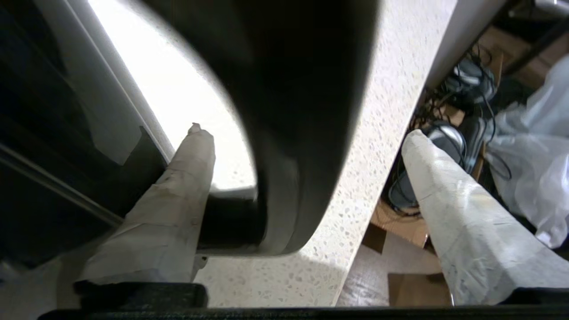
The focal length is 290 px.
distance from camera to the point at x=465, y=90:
101.1 centimetres
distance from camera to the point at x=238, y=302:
18.2 centimetres
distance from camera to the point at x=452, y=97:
103.3 centimetres
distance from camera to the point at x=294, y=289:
19.0 centimetres
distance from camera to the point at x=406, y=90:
28.1 centimetres
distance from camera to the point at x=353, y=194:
22.6 centimetres
